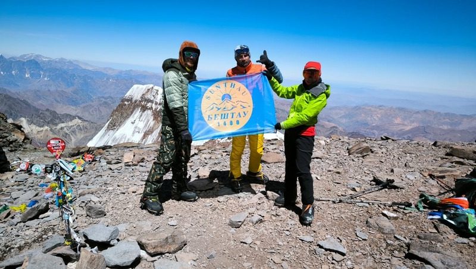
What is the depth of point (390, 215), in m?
5.576
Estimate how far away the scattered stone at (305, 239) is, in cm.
489.3
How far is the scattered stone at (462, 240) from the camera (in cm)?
459.4
